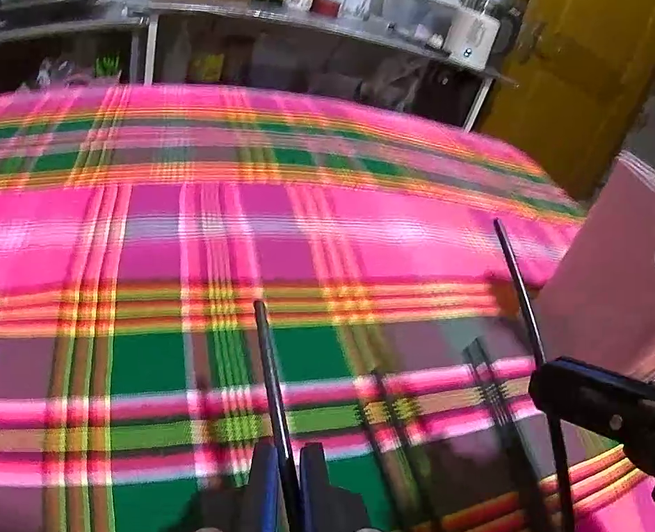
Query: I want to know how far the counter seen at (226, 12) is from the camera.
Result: approximately 0.941m
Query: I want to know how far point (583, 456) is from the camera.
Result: approximately 0.204m
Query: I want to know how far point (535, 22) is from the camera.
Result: approximately 1.192m
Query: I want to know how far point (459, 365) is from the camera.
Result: approximately 0.231m
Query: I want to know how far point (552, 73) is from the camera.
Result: approximately 1.352m
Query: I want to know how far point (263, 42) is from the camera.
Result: approximately 1.318m
